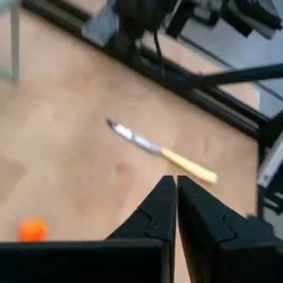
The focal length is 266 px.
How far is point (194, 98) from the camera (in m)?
0.560
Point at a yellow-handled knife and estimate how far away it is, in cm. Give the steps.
Pixel: (164, 152)
Edge pixels: (107, 123), (217, 181)
Span in pixels = √((217 - 107)² + (181 - 123)²) = 124 px
True span ≈ 21.7 cm
Depth = focal length · true span / span in pixels = 266 · 21.7 / 124 = 46.5 cm
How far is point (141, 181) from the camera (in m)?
0.419
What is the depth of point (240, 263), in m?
0.047
